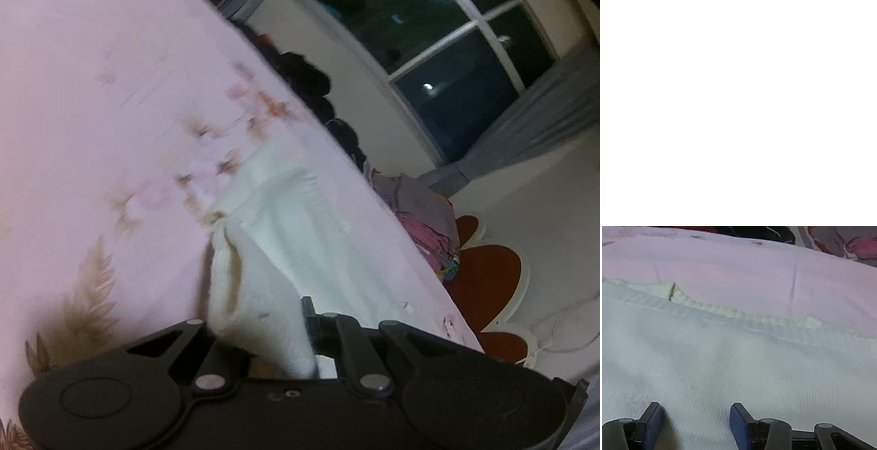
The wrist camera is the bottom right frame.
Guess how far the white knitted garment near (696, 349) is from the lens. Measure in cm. 19.0 cm
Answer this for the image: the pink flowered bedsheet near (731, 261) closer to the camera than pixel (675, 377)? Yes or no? no
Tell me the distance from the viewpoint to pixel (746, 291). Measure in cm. 27.8 cm
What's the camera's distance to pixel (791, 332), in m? 0.224 m
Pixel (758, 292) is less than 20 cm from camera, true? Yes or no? no
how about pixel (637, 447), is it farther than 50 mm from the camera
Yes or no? yes
